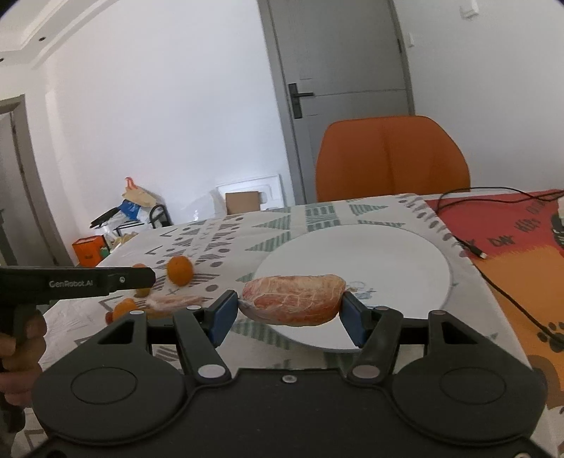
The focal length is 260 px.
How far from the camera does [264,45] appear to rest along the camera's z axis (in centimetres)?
137.8

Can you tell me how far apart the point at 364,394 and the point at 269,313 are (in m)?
0.08

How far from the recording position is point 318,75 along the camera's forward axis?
1447 millimetres

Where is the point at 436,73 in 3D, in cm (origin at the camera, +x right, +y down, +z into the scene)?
(77.3, -84.6, 104.0)

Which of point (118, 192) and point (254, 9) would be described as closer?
point (254, 9)

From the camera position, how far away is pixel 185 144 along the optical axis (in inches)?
67.30

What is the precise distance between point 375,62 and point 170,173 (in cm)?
165.1

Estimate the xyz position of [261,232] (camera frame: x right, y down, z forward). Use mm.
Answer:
(-50, -2, 470)

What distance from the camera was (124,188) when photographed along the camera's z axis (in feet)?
6.18

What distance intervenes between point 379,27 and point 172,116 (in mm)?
1563

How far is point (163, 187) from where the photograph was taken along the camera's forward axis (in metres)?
1.86

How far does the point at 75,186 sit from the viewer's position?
1908 mm

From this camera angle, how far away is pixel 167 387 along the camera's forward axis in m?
0.05

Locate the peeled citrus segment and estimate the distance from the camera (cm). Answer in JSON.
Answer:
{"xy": [293, 299], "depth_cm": 12.2}

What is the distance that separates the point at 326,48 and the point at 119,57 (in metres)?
1.60

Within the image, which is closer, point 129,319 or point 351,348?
point 129,319

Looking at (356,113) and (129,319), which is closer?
(129,319)

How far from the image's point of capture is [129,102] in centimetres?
157.5
